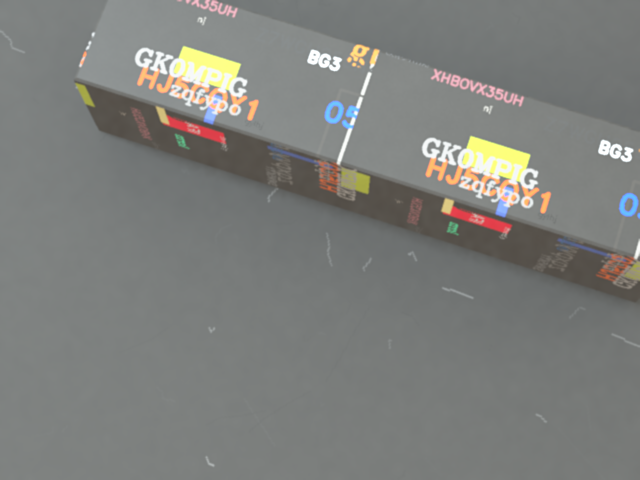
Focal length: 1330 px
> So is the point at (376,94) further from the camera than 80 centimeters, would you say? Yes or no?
no
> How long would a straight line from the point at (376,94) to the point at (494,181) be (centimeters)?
4.4
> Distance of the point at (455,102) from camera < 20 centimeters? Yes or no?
no
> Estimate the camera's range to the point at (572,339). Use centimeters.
42.4
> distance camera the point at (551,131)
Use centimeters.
39.2
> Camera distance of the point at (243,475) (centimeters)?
41.3
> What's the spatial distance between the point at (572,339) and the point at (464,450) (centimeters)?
5.0
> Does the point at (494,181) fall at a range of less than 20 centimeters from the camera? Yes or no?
no
